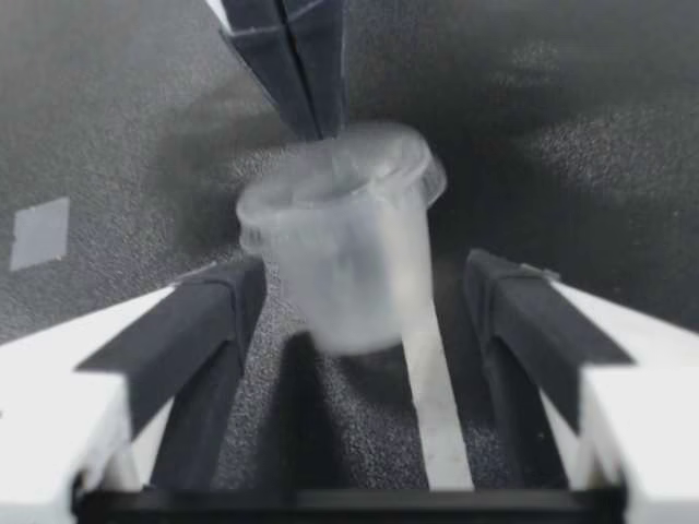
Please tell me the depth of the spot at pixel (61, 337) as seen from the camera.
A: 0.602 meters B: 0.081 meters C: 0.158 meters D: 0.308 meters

B

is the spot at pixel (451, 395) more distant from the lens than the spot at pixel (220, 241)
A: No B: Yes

A

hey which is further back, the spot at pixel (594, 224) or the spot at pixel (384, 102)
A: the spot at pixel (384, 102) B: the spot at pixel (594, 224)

A

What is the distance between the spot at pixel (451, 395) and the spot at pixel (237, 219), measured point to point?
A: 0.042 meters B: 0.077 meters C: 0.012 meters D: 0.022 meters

B

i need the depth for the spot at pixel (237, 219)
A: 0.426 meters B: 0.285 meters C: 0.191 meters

C

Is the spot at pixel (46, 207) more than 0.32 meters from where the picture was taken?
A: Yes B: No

B

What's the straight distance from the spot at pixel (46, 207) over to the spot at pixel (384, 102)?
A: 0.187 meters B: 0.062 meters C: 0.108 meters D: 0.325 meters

C

